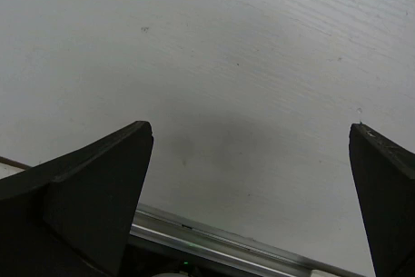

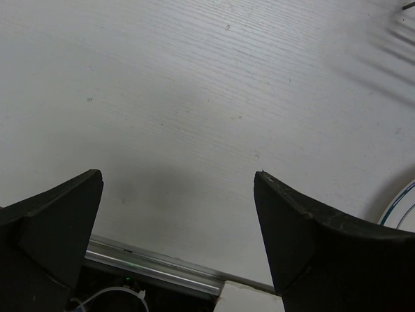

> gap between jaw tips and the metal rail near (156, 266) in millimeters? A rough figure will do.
Close to 189 millimeters.
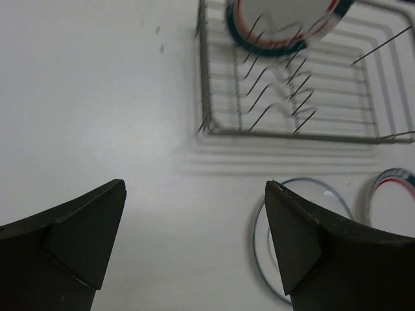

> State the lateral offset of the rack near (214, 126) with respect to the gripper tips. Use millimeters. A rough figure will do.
About 23 millimeters to the right.
